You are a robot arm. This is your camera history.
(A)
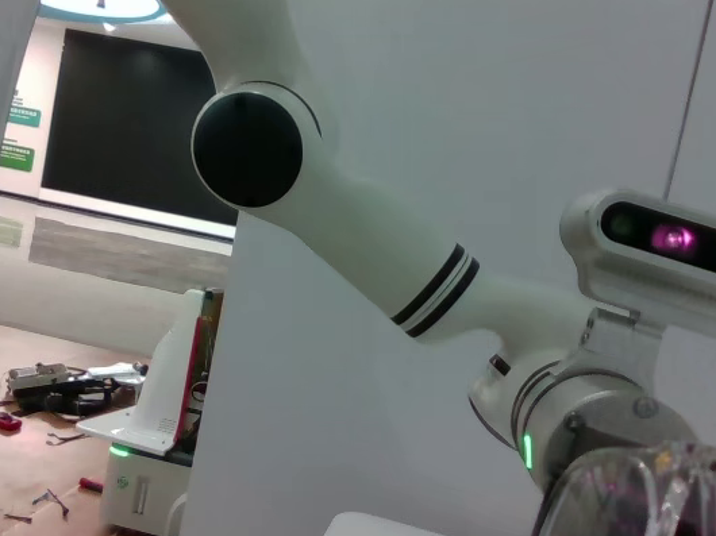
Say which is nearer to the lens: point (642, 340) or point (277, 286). Point (642, 340), I think.
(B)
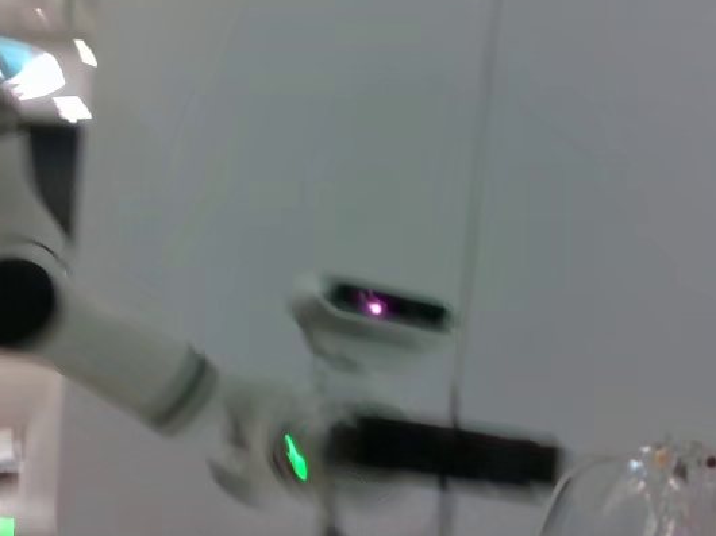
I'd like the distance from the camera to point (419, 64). It's about 71.5 centimetres away.
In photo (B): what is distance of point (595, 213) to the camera I'd say 72.4 centimetres.
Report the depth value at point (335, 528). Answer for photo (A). Roughly 70.0 centimetres.
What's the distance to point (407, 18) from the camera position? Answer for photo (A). I'd estimate 68.5 centimetres.
